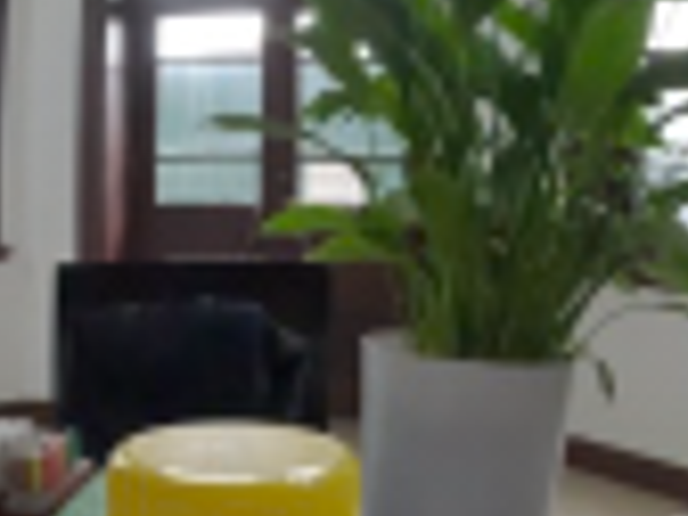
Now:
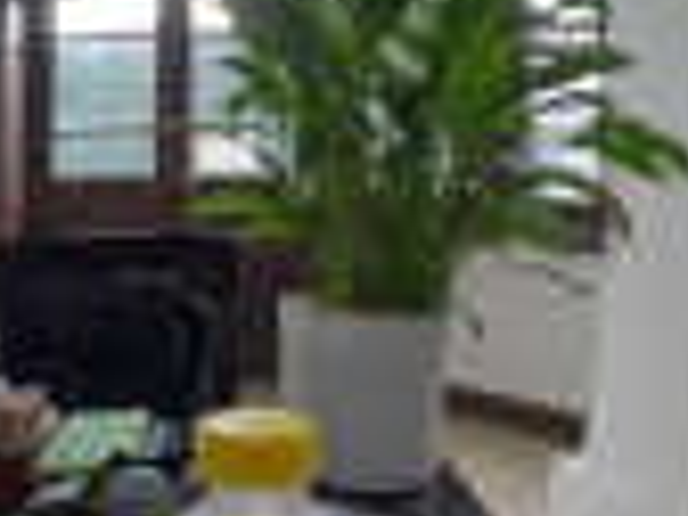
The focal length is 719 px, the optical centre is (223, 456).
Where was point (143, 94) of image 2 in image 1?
[249, 119]
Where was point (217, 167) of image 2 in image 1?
[323, 197]
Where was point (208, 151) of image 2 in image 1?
[315, 178]
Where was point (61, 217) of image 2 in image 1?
[163, 241]
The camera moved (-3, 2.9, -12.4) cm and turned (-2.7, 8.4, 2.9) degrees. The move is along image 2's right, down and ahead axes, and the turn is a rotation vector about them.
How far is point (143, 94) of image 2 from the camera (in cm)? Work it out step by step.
Same point in image 1: (249, 119)
Lens distortion: too large to triangulate
Depth ≈ 332.7 cm
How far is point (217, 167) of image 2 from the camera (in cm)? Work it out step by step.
Same point in image 1: (323, 197)
Lens distortion: too large to triangulate
Depth ≈ 346.6 cm
